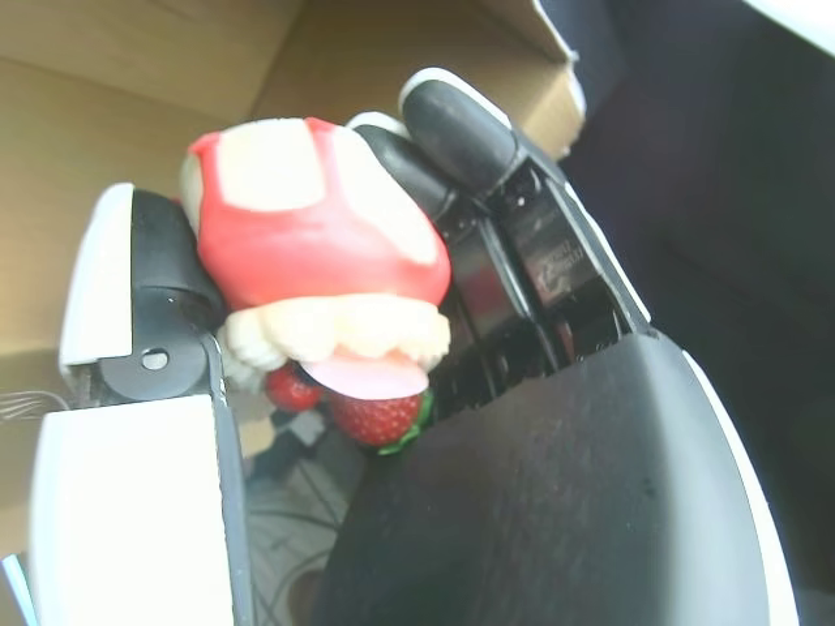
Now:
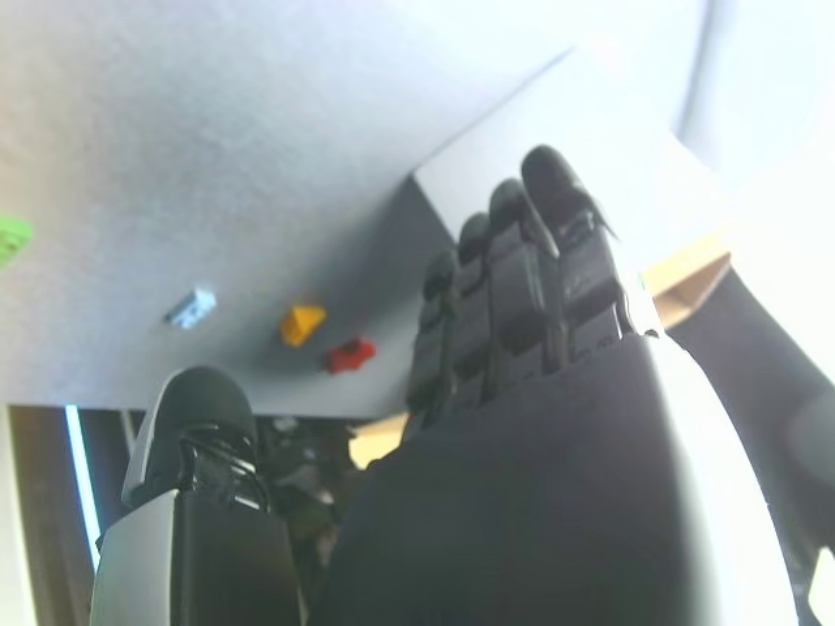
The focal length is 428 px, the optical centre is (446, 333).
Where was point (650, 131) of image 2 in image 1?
out of view
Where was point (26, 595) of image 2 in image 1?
out of view
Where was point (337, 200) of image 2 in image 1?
out of view
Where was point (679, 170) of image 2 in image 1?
out of view
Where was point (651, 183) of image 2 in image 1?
out of view
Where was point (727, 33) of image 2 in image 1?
out of view
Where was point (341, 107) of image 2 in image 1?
out of view
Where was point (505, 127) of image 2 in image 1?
out of view
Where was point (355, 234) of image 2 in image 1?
out of view
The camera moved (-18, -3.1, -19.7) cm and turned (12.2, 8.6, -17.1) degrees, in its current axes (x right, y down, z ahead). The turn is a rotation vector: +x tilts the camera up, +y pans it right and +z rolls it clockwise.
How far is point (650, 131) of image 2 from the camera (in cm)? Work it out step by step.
In image 1: out of view, so can't triangulate
Depth by eye ≈ 26.4 cm
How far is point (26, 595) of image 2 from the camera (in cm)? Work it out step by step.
In image 1: out of view, so can't triangulate
Depth by eye ≈ 43.6 cm
